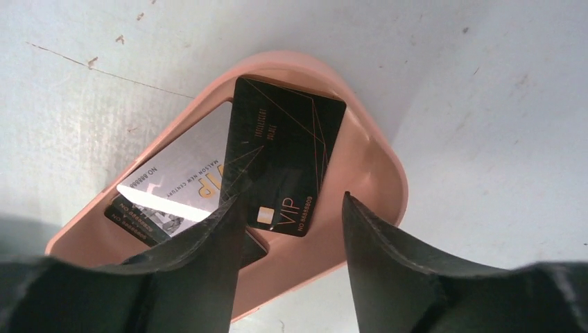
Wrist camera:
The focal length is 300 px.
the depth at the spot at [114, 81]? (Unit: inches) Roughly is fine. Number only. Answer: 6
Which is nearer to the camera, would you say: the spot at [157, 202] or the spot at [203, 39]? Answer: spot at [203, 39]
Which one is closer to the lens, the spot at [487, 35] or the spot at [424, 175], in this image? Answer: spot at [487, 35]
